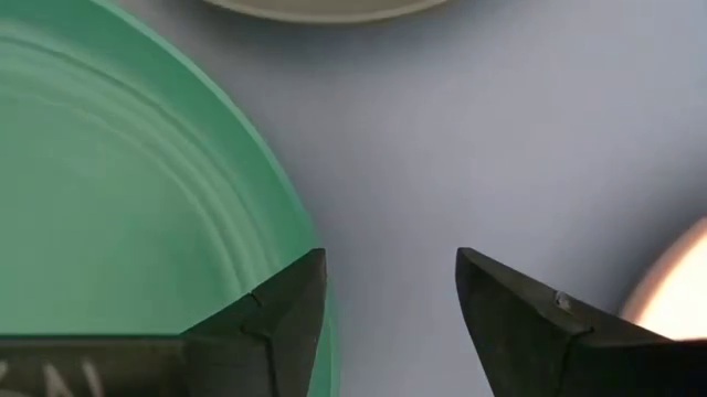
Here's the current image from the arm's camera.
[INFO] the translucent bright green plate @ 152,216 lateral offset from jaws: 90 millimeters to the left
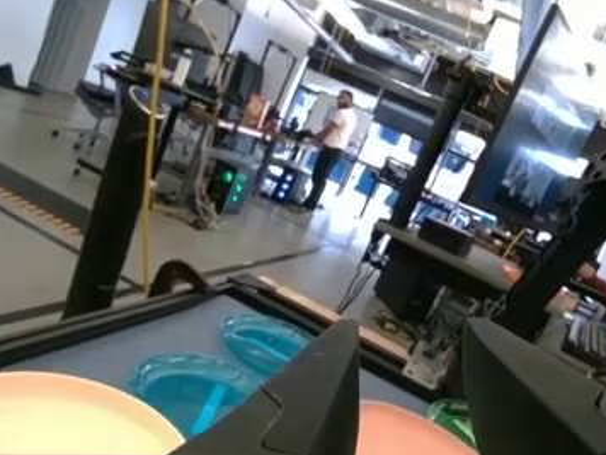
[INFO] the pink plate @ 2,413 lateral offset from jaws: 266 millimeters to the left
